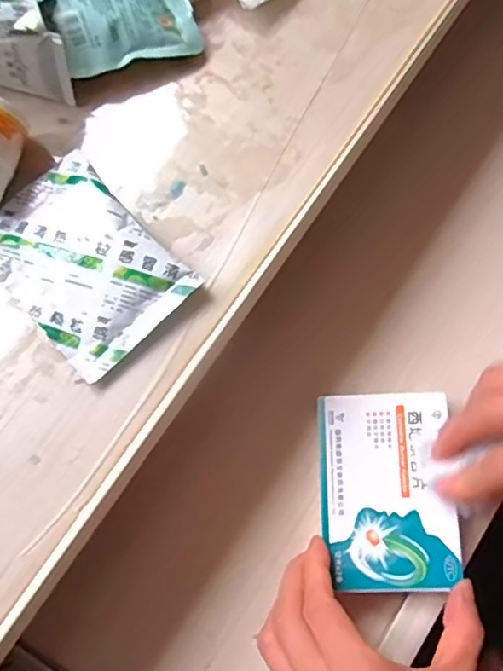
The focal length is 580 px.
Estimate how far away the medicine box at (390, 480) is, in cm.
32.0
